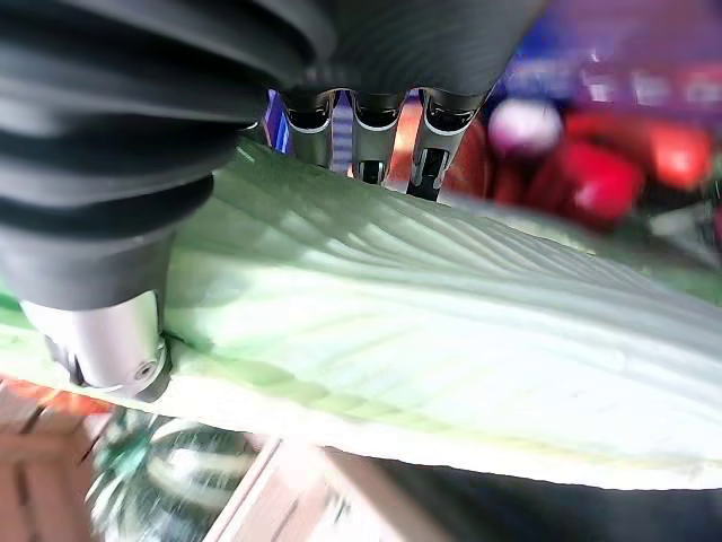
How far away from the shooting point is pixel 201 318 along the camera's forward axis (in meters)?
0.10

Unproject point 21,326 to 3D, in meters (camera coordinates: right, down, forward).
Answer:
(-0.083, 0.011, 0.092)

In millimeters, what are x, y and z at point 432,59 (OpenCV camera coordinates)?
(16, -42, 66)

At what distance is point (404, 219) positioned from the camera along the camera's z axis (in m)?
0.11

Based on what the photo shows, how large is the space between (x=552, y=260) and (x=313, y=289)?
3.25 inches

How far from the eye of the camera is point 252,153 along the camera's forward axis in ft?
0.37

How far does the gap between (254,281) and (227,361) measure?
2.6 cm

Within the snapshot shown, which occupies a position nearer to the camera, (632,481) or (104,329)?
(104,329)

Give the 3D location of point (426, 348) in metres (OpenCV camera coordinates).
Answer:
(0.024, 0.018, 0.102)

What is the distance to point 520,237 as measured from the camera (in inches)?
4.83

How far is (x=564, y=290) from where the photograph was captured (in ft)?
0.37

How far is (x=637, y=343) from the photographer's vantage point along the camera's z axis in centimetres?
10.9

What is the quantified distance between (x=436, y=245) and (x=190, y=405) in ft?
0.29

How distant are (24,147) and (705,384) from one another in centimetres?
17.0

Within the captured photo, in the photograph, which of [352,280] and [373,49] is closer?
[373,49]

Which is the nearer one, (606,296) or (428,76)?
(428,76)

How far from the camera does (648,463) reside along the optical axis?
11.3 cm

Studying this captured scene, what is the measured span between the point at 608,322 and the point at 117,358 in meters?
0.13

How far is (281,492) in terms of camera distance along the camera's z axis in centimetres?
27.6

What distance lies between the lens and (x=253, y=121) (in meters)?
0.06

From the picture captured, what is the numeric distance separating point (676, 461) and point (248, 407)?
0.446 feet
